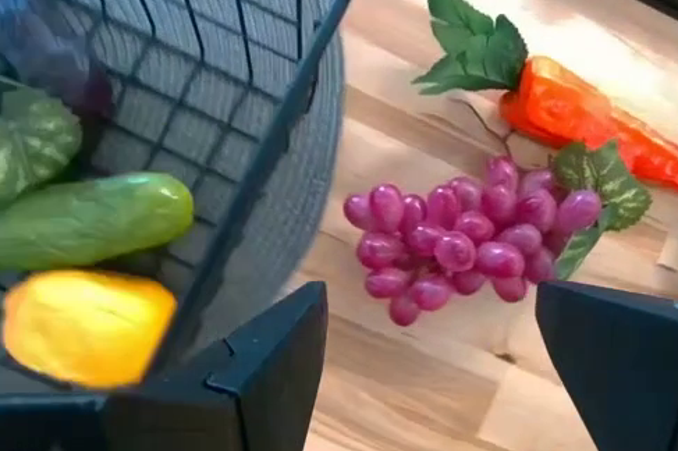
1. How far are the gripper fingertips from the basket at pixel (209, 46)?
21.4 cm
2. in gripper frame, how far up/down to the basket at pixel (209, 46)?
up by 5.9 cm
